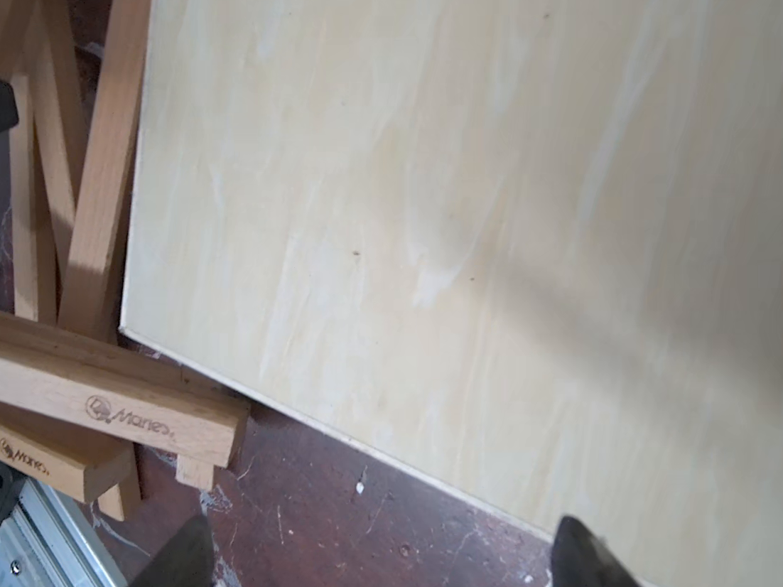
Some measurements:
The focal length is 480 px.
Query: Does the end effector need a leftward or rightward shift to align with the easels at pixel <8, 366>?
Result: Left
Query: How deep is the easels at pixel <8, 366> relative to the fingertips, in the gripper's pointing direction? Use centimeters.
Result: 9.2 cm
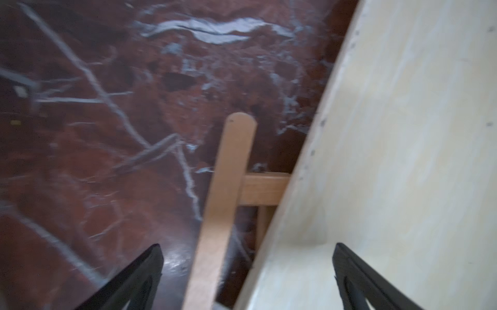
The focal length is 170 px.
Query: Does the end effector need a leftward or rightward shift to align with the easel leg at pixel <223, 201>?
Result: Left
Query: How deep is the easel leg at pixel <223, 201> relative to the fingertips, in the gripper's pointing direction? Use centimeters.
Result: 2.1 cm
